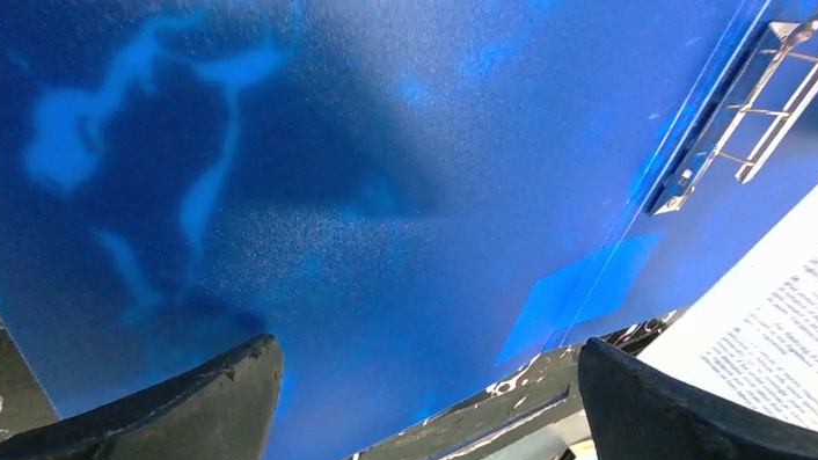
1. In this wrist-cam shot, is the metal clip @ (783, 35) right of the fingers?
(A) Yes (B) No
(A) Yes
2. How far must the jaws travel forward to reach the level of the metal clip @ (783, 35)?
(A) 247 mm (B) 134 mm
(B) 134 mm
